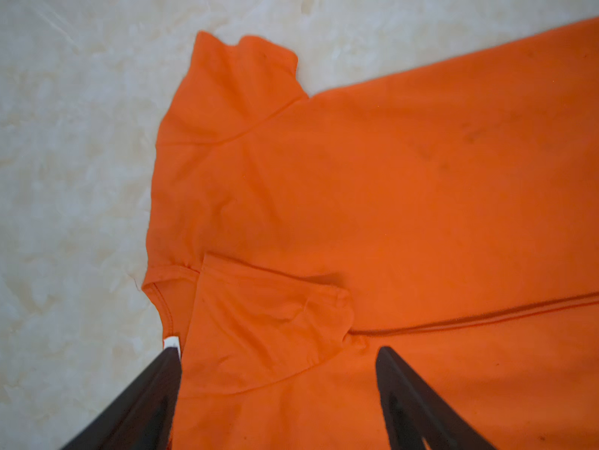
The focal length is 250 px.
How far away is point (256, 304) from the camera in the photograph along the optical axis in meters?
0.242

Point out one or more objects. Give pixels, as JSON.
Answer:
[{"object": "white neck label", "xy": [172, 342]}]

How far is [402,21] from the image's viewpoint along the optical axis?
0.832 feet

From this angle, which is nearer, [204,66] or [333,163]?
[333,163]

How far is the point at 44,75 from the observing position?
0.290 m

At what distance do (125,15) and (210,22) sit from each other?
11.4cm

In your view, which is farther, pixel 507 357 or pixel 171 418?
pixel 507 357

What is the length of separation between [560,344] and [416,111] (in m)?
0.213

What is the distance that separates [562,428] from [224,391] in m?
0.277

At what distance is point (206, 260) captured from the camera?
0.815ft

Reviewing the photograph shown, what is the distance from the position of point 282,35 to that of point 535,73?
0.238m

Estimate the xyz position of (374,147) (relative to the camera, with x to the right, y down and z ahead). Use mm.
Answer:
(69, -67, 240)

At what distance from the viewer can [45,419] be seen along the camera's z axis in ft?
0.840

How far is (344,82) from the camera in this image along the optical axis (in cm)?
25.4

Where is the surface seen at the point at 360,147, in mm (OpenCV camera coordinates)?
(57, -69, 241)

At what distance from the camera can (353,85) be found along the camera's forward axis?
0.827 feet

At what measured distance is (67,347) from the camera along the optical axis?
25.9cm
